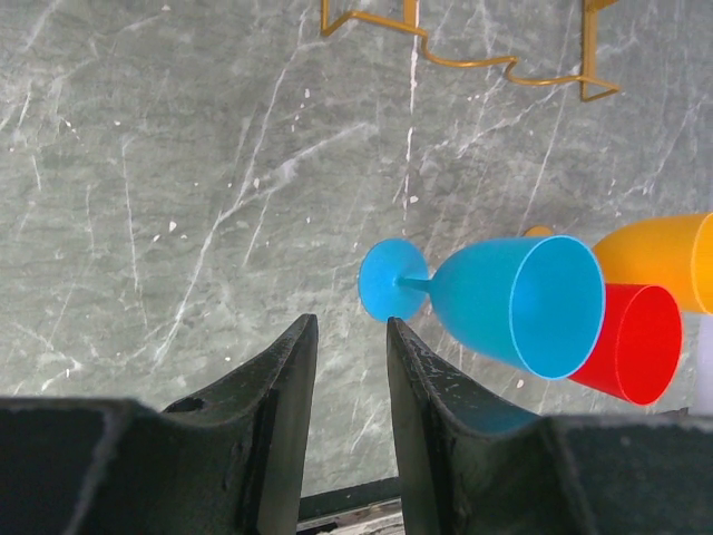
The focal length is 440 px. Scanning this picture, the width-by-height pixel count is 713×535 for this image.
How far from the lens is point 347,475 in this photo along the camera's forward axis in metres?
0.374

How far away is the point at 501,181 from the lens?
17.68 inches

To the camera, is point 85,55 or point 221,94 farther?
point 221,94

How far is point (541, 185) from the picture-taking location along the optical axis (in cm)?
48.2

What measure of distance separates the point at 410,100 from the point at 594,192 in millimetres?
289

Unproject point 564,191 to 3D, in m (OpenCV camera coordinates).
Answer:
(0.242, -0.092, 0.501)

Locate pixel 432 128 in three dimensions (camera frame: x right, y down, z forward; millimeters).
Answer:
(71, -131, 401)

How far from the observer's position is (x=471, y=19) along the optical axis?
1.375 feet

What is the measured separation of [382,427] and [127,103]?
12.66 inches

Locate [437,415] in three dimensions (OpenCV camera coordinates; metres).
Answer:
(0.014, 0.024, 0.073)

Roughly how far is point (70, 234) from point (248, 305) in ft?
0.401

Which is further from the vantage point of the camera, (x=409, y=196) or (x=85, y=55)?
(x=409, y=196)

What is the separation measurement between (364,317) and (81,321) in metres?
0.208

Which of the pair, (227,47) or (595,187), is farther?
(595,187)

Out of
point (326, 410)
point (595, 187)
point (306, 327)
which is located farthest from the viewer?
point (595, 187)

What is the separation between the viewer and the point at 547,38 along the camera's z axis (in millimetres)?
475

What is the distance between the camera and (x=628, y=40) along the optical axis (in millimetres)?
555

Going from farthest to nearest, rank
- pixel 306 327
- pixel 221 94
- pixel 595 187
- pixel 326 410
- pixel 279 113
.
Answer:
pixel 595 187 → pixel 326 410 → pixel 279 113 → pixel 221 94 → pixel 306 327

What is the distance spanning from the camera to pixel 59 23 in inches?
10.12

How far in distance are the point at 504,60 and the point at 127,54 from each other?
349 mm

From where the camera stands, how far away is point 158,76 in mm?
285

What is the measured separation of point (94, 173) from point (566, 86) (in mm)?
489

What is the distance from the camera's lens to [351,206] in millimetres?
362
